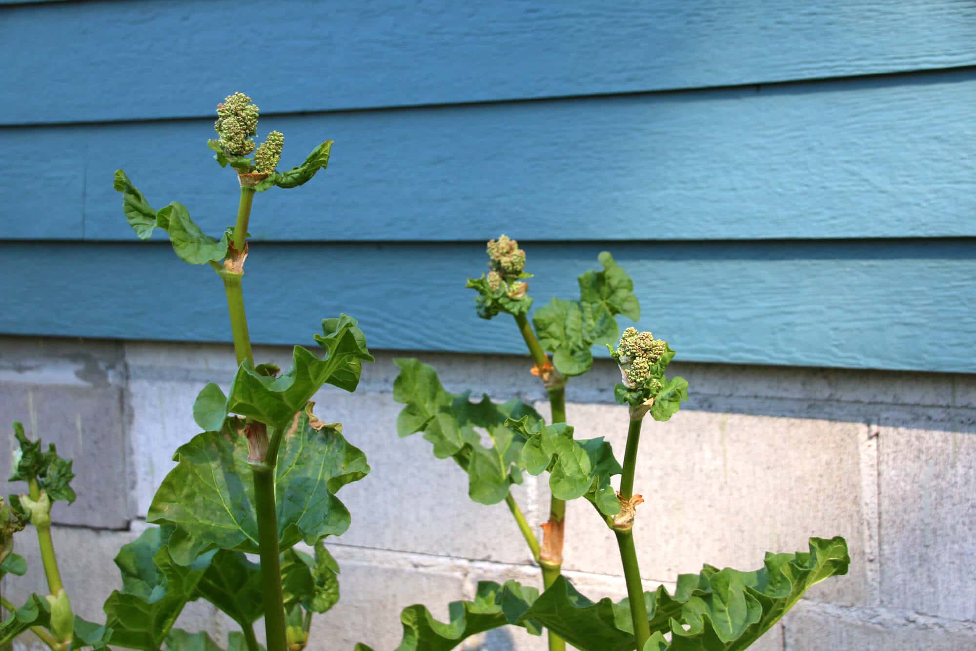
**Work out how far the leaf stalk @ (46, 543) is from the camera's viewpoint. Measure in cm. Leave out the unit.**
119.5

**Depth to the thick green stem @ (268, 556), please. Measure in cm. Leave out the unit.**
99.4

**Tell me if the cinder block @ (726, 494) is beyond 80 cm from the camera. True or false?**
true

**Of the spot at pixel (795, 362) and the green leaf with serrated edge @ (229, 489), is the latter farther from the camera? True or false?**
false

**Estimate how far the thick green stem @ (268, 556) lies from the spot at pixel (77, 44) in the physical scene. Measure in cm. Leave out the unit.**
87.5

